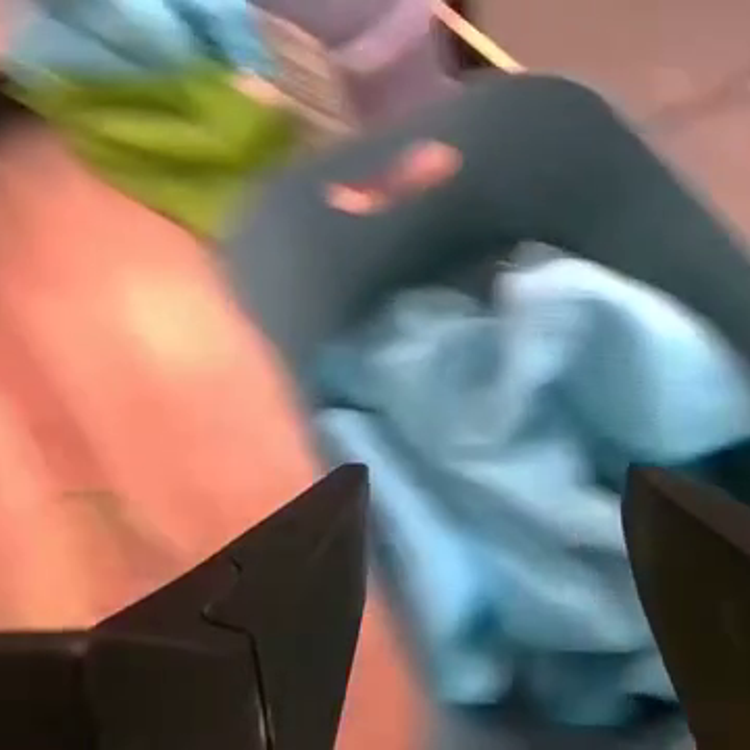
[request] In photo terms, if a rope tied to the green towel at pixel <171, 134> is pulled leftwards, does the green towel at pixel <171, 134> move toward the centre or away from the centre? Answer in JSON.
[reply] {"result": "away from the centre"}
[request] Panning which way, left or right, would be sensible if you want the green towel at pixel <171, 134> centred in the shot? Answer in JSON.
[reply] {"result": "left"}
